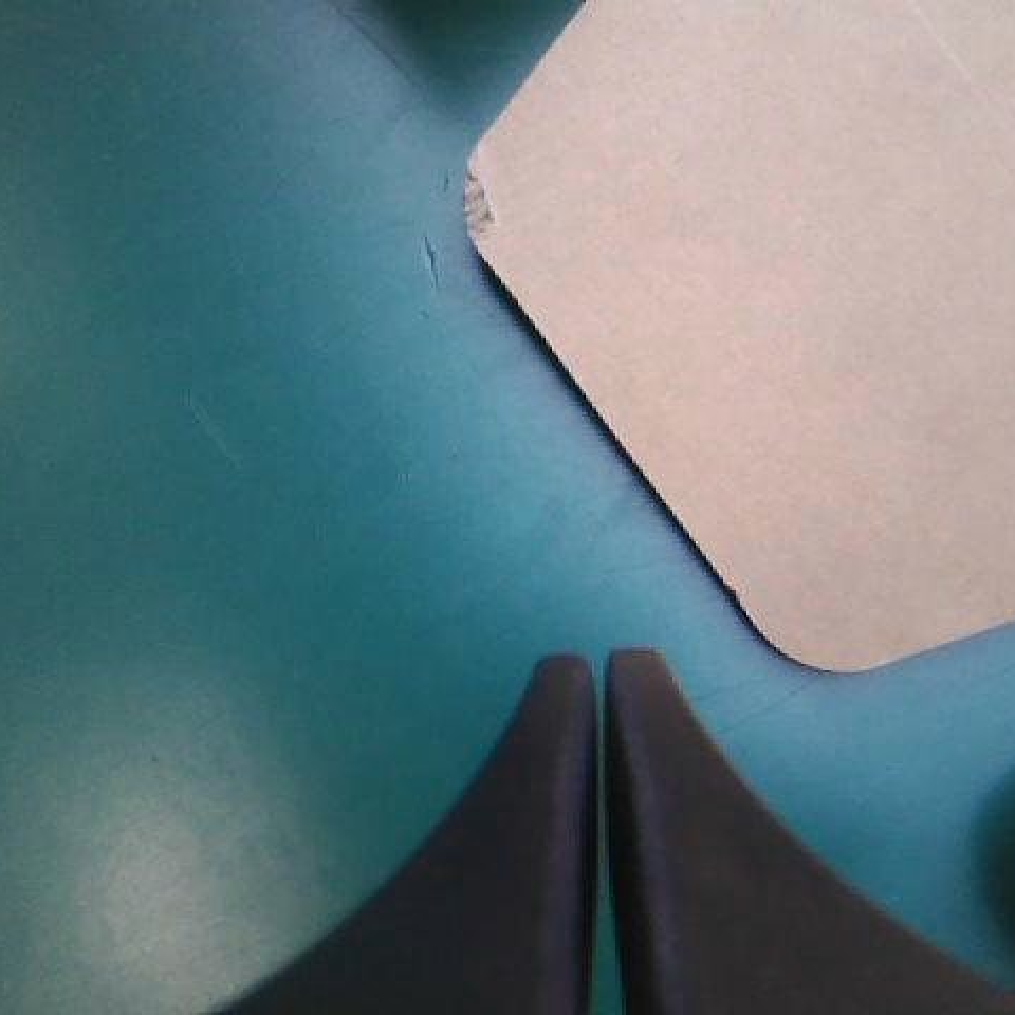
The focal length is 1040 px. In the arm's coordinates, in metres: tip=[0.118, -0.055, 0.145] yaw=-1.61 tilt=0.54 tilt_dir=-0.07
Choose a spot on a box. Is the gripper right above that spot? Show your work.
Box: at (872, 316)
Where the gripper would land: (594, 698)
Gap right in the image ≈ 0.057 m
Gap up in the image ≈ 0.072 m
Image right, in the arm's axes = (cos(yaw), sin(yaw)) = (cos(-1.61), sin(-1.61)) = (-0.039, -0.999)
Image up, in the arm's axes = (-sin(yaw), cos(yaw)) = (0.999, -0.039)
Move = gap right × image right + gap up × image up = 0.057 × (-0.039, -0.999) + 0.072 × (0.999, -0.039) = (0.070, -0.060) m
Goal = tip + move = (0.118, -0.055) + (0.070, -0.060) = (0.188, -0.115) m
Distance to move = √(0.070² + (-0.060)²) = 0.092 m
Lined up (within 0.02 m)? 0.092 ≥ 0.02, so no
